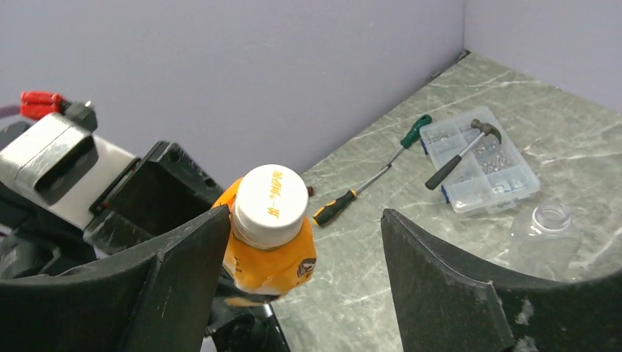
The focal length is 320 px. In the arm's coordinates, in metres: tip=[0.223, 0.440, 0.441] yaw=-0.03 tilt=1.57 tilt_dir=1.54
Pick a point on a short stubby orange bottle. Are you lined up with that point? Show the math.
Short stubby orange bottle: at (268, 263)
Spot straight below the gripper: (304, 214)
Error right in the image ≈ -0.024 m
Error up in the image ≈ -0.016 m
Image right, in the arm's axes = (cos(yaw), sin(yaw)) = (cos(-0.03), sin(-0.03)) = (1.000, -0.030)
Image up, in the arm's axes = (-sin(yaw), cos(yaw)) = (0.030, 1.000)
Move = error right × image right + error up × image up = -0.024 × (1.000, -0.030) + (-0.016) × (0.030, 1.000) = (-0.024, -0.015) m
New position = tip + move = (0.223, 0.440) + (-0.024, -0.015) = (0.199, 0.425) m
Length of the move = √((-0.024)² + (-0.015)²) = 0.028 m
Lined up (within 0.02 m)? 0.028 ≥ 0.02, so no
